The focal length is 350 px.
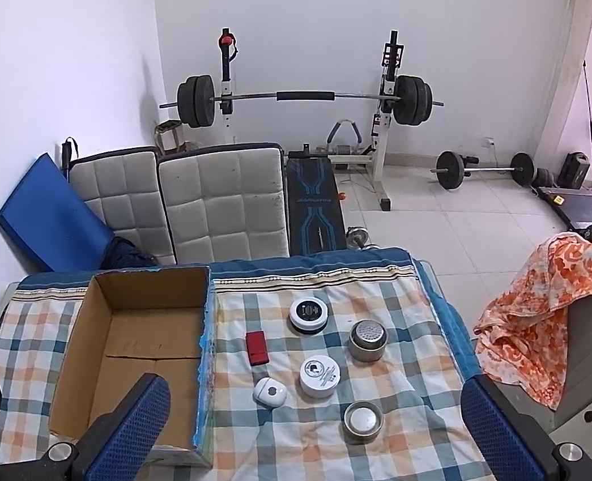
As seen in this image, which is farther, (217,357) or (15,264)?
(15,264)

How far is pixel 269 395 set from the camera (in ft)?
1.754

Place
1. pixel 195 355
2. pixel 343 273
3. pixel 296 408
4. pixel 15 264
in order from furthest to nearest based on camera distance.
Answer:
pixel 15 264 → pixel 343 273 → pixel 195 355 → pixel 296 408

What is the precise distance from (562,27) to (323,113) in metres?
2.075

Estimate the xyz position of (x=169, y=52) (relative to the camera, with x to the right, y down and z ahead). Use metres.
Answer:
(-0.846, -1.262, 1.979)

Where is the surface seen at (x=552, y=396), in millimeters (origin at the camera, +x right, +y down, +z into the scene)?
(771, 450, 764)

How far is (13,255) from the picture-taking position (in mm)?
796

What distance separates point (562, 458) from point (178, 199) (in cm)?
110.3

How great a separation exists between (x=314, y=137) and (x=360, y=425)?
2.149m

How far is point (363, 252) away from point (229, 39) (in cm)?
159.2

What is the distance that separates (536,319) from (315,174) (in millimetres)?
1587

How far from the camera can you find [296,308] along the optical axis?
2.167 feet

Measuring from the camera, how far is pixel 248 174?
41.52 inches

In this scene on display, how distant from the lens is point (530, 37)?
1.835m

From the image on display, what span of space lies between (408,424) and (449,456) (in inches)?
3.59

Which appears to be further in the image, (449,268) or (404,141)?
(404,141)

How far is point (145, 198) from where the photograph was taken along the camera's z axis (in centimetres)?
114.0

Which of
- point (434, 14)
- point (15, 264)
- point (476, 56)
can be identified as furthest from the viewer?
point (476, 56)

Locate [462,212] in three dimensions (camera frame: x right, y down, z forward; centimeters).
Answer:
(113.7, -21.5, 220.8)

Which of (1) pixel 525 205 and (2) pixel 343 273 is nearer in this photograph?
(2) pixel 343 273

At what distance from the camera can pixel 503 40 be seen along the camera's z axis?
1.890m

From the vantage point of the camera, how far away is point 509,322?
91.7 cm

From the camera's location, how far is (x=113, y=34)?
133.3 cm
